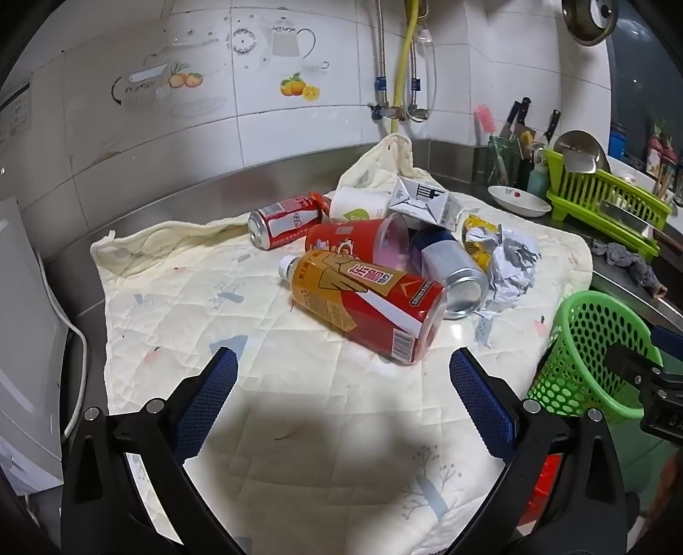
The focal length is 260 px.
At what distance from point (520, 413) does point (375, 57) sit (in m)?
0.78

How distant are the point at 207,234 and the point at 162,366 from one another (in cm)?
25.8

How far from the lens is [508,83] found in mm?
621

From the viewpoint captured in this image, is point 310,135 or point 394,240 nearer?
point 394,240

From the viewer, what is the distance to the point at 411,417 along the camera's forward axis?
7.12 inches

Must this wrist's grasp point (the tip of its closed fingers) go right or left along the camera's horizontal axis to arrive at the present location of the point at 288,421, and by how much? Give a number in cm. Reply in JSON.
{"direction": "left", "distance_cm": 4.3}

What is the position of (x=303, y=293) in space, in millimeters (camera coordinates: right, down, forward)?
(-39, 17, 256)

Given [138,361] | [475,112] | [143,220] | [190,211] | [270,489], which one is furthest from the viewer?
[475,112]

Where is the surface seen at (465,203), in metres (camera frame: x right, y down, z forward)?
(0.283, -0.168, 0.547)

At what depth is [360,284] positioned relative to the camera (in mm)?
222

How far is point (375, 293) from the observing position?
0.690 ft

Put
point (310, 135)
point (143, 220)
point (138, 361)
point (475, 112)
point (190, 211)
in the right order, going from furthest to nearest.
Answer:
1. point (475, 112)
2. point (310, 135)
3. point (190, 211)
4. point (143, 220)
5. point (138, 361)

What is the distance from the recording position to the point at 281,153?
498 millimetres

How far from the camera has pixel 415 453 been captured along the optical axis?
155 mm

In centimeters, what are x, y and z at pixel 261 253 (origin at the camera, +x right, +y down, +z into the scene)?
(-12.9, -3.6, 40.0)

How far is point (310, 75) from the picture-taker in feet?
1.47

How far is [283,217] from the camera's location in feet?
1.26

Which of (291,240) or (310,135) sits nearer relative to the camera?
(291,240)

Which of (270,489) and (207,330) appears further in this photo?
(207,330)

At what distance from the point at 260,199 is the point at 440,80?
0.69 m

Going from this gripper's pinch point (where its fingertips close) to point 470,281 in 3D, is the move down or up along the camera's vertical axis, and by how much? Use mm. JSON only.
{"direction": "up", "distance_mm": 30}

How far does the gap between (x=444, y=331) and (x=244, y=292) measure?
24.1cm

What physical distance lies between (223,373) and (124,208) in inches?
17.05

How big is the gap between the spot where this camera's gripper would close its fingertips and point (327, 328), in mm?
138

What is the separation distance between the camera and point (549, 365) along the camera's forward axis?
31.6 centimetres

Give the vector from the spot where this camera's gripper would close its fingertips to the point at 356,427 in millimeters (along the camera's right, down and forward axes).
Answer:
(10, 80, 47)
